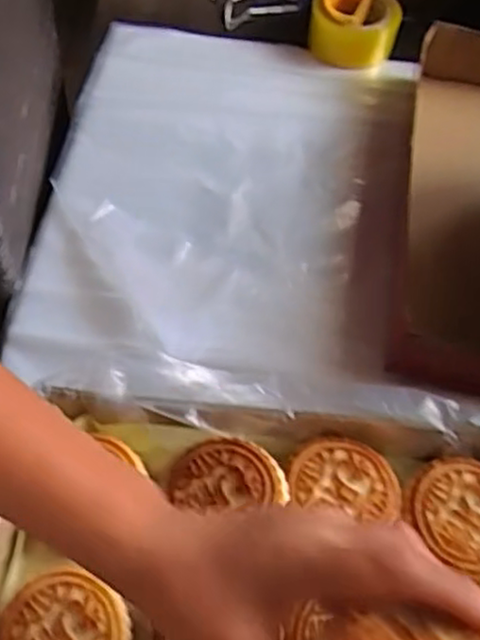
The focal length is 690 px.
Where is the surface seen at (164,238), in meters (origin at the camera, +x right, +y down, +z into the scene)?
(-0.080, -0.086, 0.721)

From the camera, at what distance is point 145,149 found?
0.793 metres

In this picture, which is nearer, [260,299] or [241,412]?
[241,412]

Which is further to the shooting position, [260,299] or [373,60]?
[373,60]

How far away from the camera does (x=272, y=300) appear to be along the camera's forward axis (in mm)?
694

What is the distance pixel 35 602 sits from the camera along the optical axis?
0.412 metres

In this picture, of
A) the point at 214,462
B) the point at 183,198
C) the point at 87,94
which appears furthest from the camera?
the point at 87,94

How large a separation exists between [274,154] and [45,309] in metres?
0.317

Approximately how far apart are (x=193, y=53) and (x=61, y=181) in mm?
273

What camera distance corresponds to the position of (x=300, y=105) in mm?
850

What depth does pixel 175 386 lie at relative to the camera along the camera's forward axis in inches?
19.34

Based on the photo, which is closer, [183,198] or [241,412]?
[241,412]

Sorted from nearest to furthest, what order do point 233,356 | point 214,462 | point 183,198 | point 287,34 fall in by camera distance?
point 214,462, point 233,356, point 183,198, point 287,34

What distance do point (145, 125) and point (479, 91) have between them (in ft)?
1.360

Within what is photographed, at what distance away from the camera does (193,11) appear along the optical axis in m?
0.966

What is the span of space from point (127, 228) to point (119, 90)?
0.235 m

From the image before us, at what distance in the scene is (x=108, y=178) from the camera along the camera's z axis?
0.763 m

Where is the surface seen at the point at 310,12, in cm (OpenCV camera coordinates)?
(9.0, -39.9, 90.2)

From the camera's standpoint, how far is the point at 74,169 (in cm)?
76.7

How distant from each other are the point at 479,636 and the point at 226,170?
1.900 feet

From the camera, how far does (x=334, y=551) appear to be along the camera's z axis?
0.306 meters

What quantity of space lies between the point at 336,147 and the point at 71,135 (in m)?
0.312

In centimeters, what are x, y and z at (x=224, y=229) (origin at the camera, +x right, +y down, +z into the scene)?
(-1.7, -9.6, 72.8)
